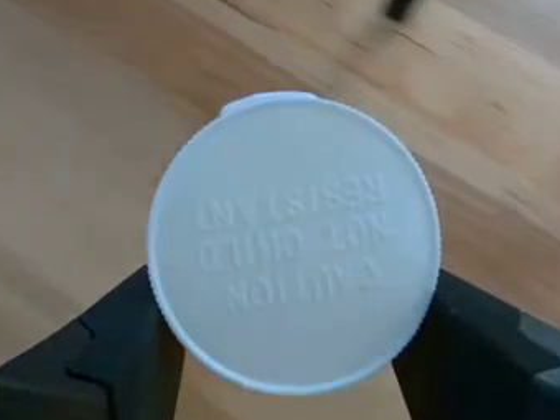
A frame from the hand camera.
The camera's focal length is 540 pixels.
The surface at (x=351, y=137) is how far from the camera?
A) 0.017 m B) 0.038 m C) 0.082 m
C)
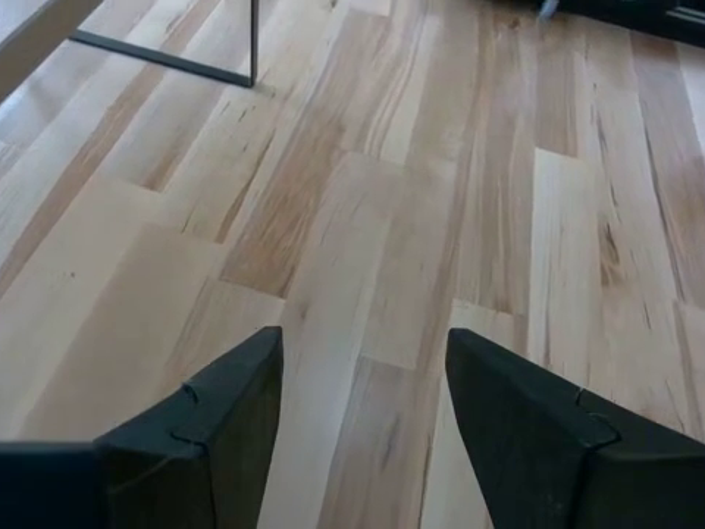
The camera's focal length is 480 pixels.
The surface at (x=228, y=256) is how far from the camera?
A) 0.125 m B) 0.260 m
B)
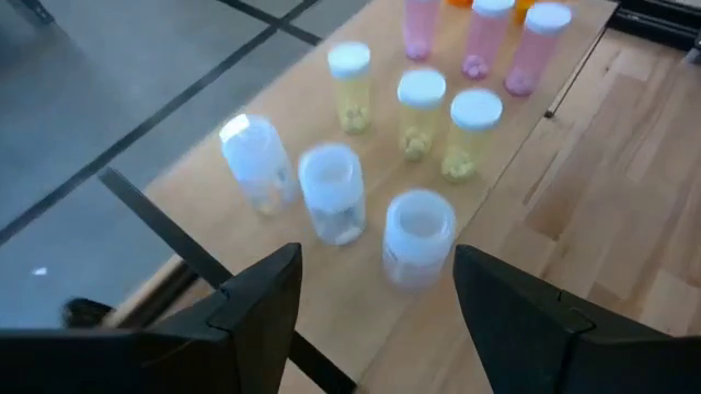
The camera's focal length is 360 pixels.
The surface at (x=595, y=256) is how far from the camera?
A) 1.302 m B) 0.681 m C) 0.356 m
C)
